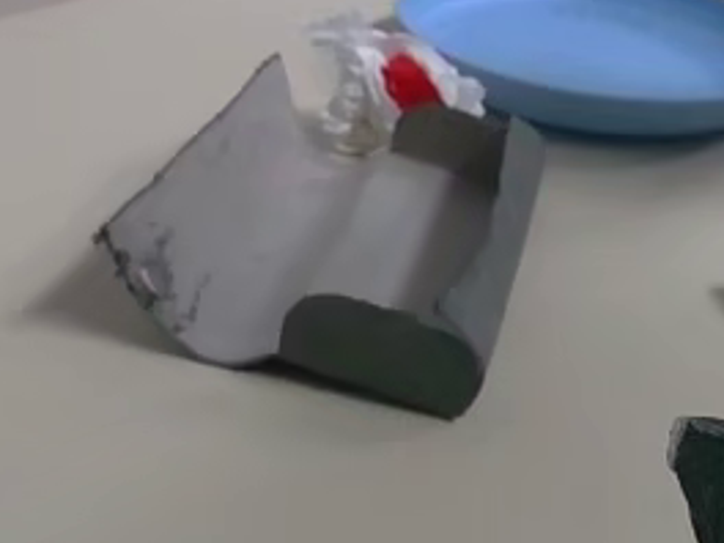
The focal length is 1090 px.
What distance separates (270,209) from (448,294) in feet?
0.40

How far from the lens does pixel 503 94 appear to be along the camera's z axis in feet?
1.61

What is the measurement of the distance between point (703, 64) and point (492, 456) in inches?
13.79

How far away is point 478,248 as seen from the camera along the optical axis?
0.33m

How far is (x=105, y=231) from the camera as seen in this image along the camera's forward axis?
31.1 cm

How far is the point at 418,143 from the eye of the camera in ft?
1.46

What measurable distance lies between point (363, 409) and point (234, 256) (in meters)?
0.09

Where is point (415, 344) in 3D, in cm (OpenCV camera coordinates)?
(1.4, 2.0, 30.4)

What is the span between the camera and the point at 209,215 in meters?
0.37

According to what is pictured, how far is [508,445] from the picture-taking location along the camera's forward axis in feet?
0.99

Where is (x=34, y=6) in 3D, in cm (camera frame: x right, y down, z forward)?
(-18.1, -14.7, 59.2)

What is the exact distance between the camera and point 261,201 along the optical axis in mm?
410

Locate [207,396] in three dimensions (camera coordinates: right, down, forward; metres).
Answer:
(-0.044, 0.035, 0.301)

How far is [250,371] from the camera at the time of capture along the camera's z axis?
0.32 metres

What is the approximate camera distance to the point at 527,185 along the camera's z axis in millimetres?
404
